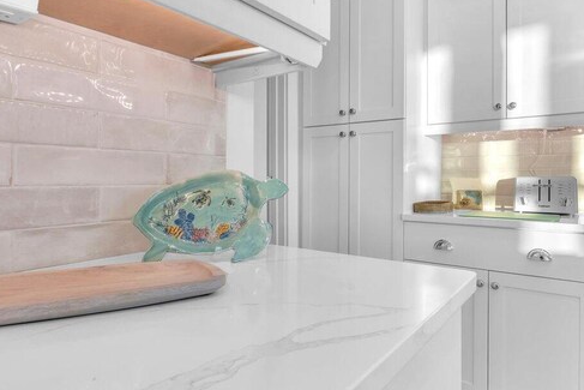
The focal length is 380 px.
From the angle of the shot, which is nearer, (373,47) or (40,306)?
(40,306)

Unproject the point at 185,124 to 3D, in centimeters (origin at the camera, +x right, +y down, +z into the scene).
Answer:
(-28, -19, 102)

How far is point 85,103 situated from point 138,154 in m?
0.16

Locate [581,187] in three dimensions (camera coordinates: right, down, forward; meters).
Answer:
(1.55, -0.04, 2.04)

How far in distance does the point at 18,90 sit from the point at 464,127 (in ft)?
6.57

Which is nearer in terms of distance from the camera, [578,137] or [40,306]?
[40,306]

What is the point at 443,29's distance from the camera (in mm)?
2138

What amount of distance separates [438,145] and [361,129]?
562 mm

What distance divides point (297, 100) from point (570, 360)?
194 centimetres

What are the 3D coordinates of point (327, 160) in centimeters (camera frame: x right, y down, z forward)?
(22, -22, 236)

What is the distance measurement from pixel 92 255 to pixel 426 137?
6.35 feet

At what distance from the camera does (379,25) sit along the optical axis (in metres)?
2.14

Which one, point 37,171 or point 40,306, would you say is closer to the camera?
point 40,306

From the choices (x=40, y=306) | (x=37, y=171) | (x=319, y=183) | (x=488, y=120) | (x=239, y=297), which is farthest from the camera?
(x=319, y=183)

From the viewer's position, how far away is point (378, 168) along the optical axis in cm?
215

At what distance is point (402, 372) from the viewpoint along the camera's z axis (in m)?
0.50

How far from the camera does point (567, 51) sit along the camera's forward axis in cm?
178

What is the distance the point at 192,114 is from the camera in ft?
3.40

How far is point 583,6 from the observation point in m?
1.74

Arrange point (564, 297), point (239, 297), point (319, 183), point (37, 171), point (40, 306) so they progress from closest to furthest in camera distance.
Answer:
point (40, 306) → point (239, 297) → point (37, 171) → point (564, 297) → point (319, 183)

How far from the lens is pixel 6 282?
566 millimetres

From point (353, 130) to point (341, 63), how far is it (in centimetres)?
43

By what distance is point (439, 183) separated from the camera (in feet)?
8.04
